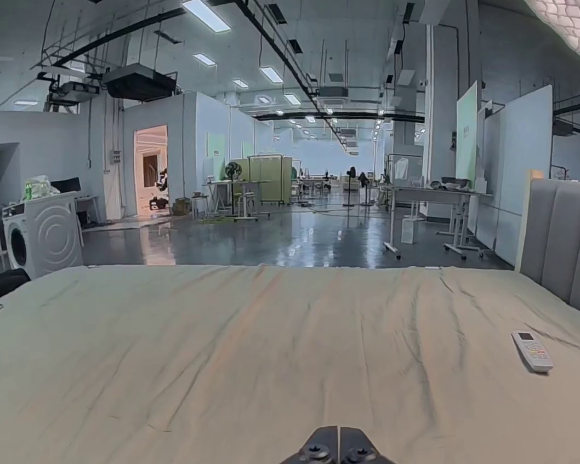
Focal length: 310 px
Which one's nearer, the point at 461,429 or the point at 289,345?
the point at 461,429
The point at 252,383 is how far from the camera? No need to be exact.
427 millimeters
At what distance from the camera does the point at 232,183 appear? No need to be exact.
6383 millimeters
